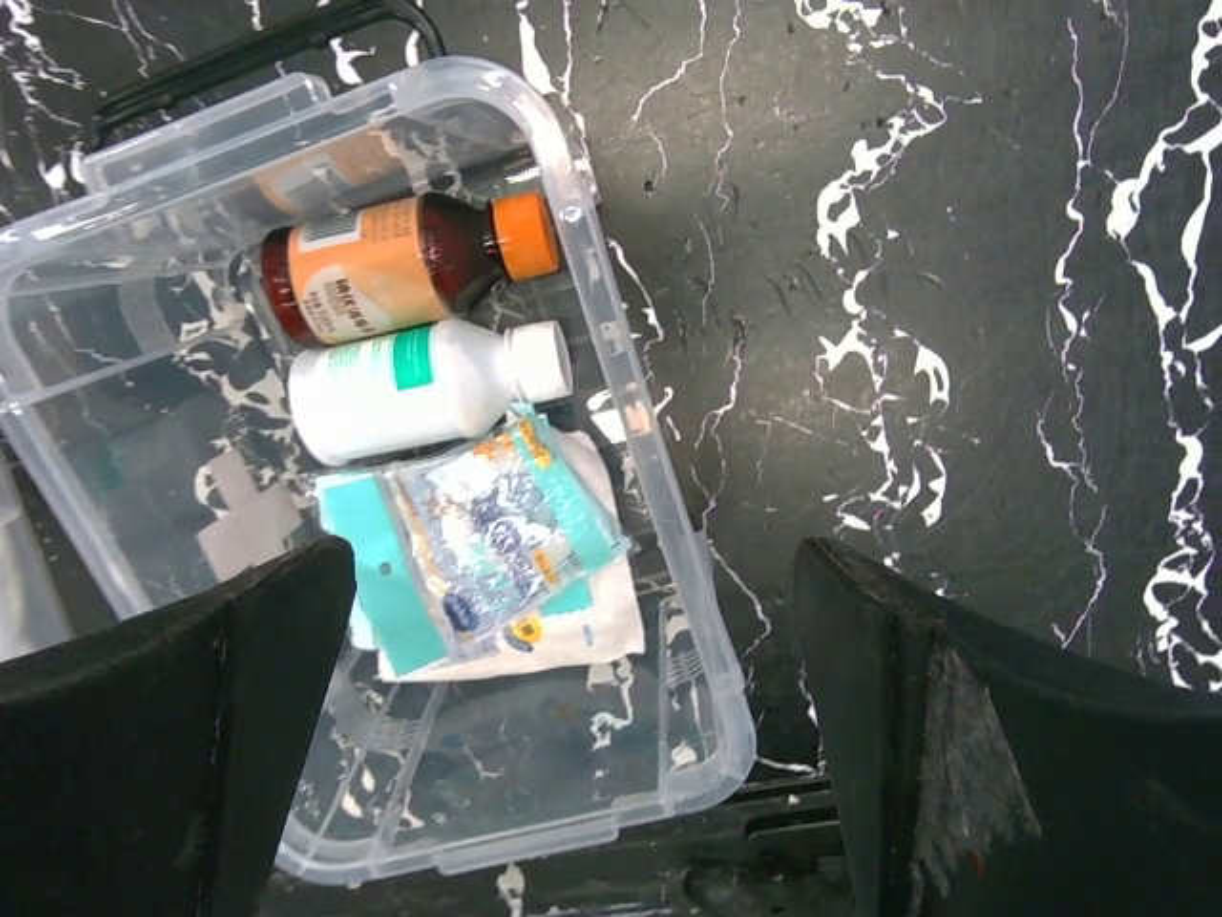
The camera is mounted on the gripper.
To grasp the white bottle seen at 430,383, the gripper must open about 4.3 centimetres.
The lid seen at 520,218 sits 25.6 centimetres from the camera.
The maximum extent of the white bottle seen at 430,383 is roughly 10.3 centimetres.
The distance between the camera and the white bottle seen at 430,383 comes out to 26.7 centimetres.
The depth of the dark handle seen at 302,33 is 27.2 centimetres.
